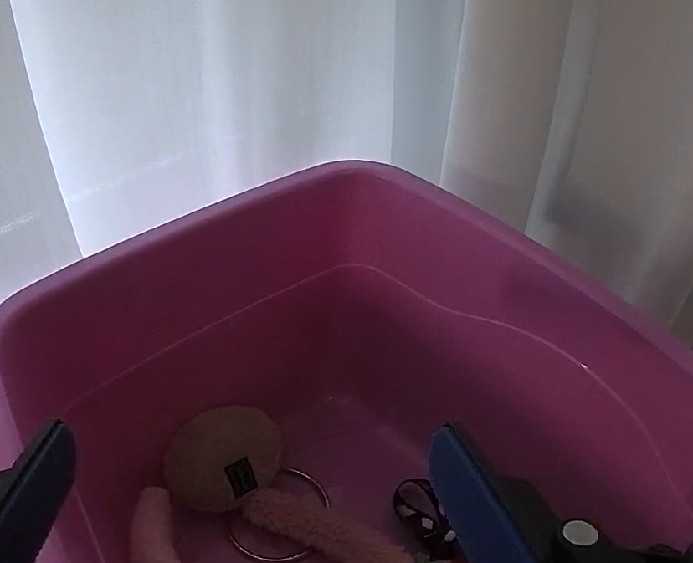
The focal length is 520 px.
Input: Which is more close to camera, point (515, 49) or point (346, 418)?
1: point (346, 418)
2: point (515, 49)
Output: 2
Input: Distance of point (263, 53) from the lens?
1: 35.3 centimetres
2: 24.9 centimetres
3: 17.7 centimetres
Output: 2
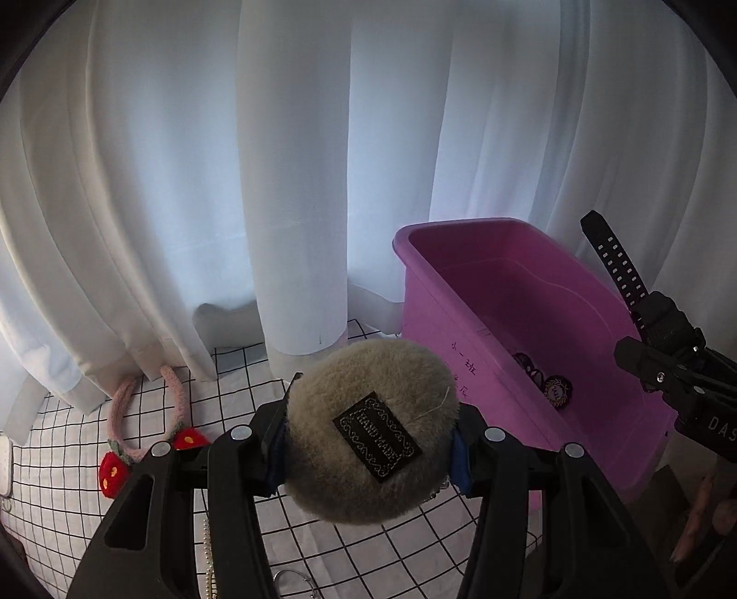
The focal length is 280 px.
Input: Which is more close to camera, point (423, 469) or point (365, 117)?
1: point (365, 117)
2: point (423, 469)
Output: 2
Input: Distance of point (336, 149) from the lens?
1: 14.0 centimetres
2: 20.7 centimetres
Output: 2
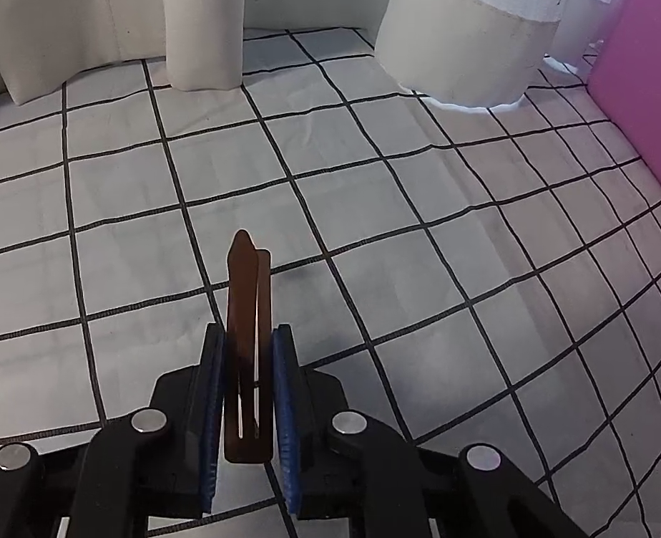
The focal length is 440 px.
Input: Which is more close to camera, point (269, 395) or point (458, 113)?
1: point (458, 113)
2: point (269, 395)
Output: 2
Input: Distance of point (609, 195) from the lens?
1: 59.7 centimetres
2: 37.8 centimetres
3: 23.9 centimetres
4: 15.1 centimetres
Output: 3
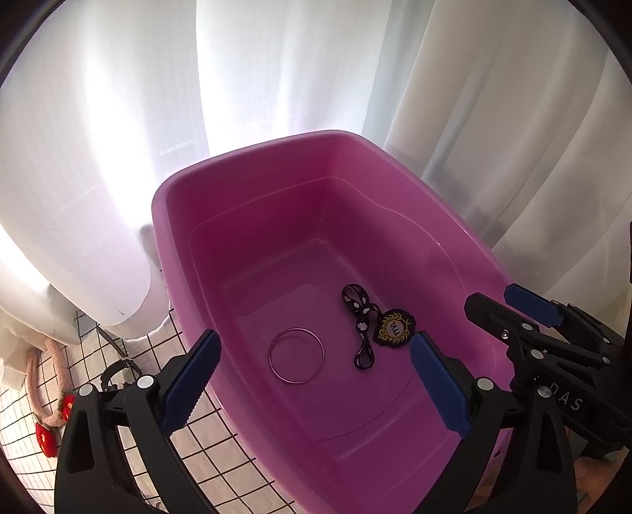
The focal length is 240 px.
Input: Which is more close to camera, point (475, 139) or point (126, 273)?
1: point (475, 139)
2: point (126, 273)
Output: 2
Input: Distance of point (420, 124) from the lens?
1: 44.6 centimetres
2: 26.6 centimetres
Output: 2
